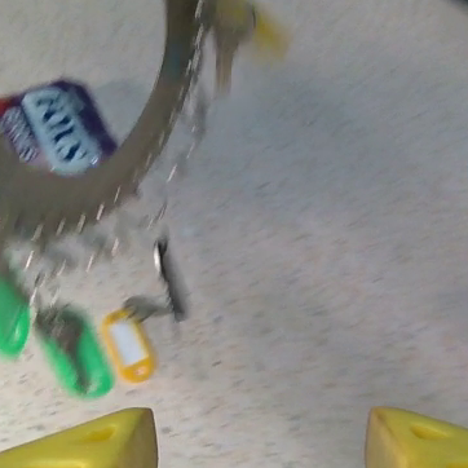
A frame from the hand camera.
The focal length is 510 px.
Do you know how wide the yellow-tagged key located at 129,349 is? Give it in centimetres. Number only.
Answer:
2.5
